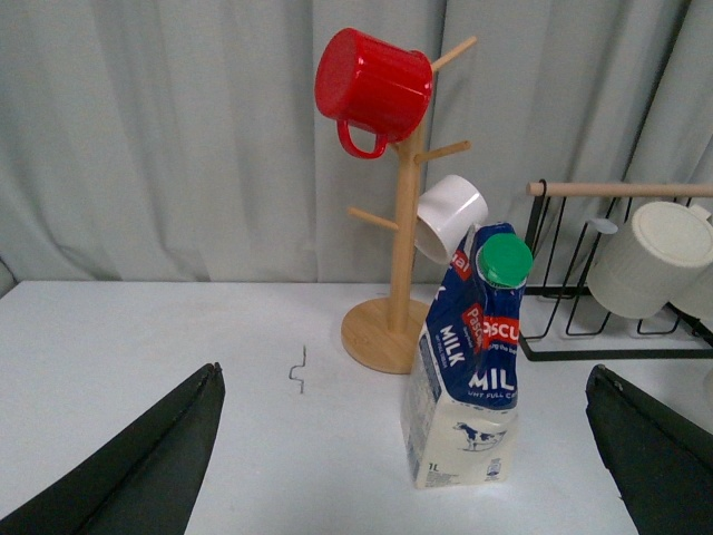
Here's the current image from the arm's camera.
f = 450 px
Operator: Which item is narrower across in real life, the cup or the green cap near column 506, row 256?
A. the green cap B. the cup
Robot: A. the green cap
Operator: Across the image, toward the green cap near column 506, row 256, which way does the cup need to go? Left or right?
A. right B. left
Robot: A. right
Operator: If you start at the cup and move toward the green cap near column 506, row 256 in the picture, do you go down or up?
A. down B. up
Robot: A. down
